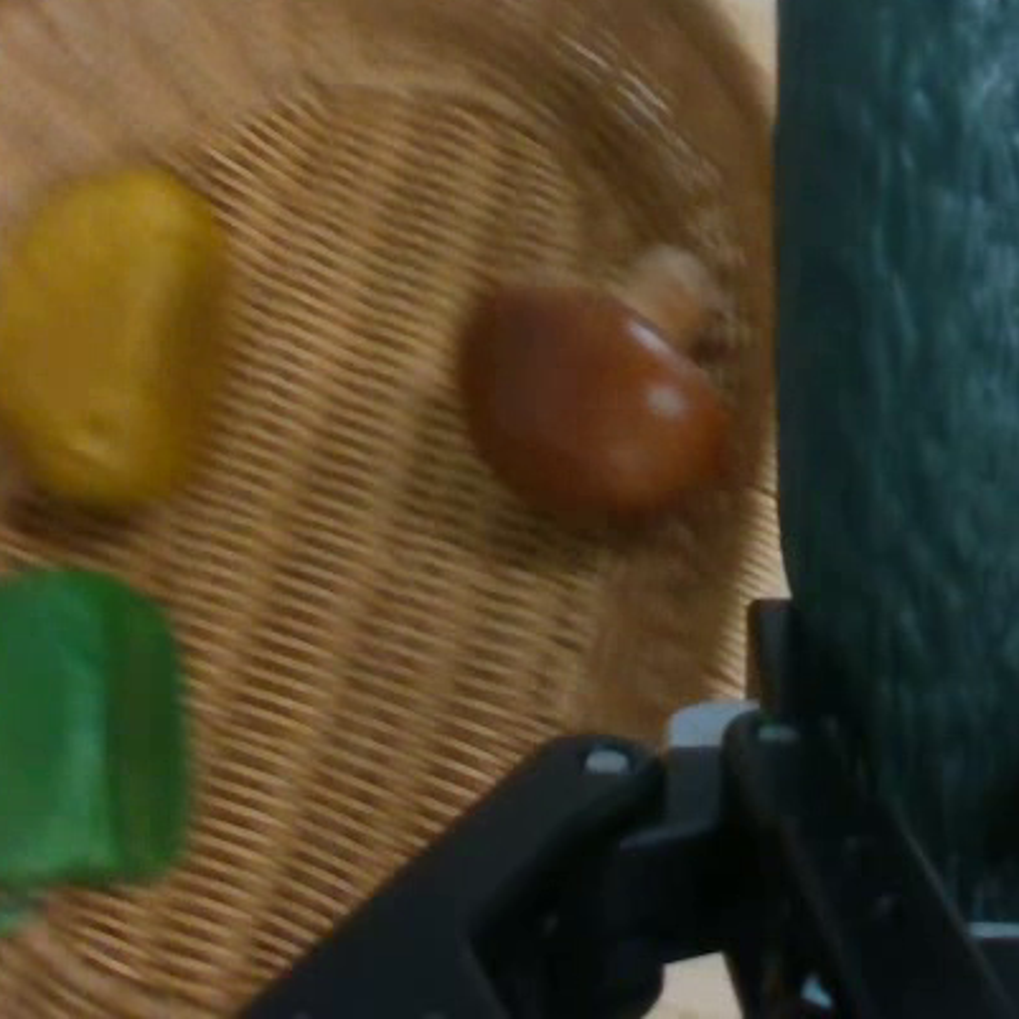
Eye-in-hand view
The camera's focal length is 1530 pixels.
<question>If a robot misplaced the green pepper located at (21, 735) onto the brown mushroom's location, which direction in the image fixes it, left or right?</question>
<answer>left</answer>
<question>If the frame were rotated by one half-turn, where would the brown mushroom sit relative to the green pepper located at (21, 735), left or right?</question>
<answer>left</answer>
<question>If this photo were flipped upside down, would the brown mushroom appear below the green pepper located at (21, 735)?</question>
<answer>yes</answer>
